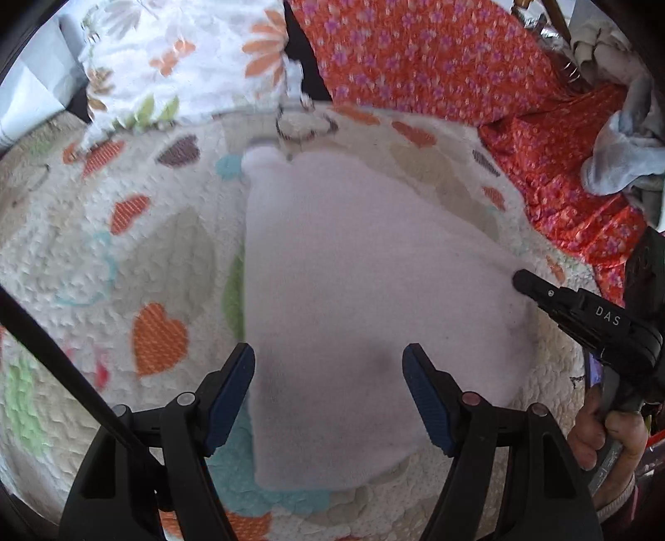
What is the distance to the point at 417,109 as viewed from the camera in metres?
0.48

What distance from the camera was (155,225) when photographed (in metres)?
0.22

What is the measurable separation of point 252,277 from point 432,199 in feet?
0.85

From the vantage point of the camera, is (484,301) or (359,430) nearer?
(359,430)

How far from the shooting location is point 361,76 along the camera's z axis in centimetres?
40.7

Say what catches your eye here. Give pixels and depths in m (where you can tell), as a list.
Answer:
- orange floral cloth (457, 63)
- small pale pink garment (362, 283): 0.187 m
- white flowered cloth (183, 54)

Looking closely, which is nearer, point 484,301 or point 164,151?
point 484,301

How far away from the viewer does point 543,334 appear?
0.23 meters

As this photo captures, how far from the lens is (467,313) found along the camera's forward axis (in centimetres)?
18.2

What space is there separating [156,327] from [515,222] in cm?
50.6

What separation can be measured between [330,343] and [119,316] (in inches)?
7.04

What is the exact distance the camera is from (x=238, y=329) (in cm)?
18.0

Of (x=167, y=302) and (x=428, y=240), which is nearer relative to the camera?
(x=167, y=302)

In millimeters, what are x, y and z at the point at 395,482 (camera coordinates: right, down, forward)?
(46, 141, 132)

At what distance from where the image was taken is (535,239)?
33.7cm

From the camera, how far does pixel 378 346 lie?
0.17 metres

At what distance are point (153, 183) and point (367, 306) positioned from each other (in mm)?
290

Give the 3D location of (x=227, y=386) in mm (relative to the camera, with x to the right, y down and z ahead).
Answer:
(-35, 38, 79)
